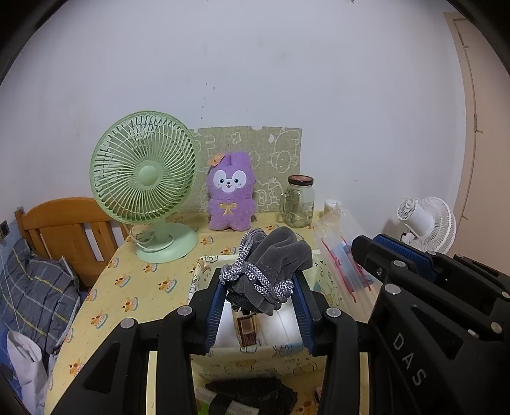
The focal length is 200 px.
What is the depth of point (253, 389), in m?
0.16
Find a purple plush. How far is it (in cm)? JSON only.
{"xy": [231, 180], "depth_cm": 51.8}
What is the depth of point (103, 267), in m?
0.64
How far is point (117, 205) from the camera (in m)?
0.29
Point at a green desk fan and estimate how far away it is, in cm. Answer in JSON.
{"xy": [144, 160], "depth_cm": 28.4}
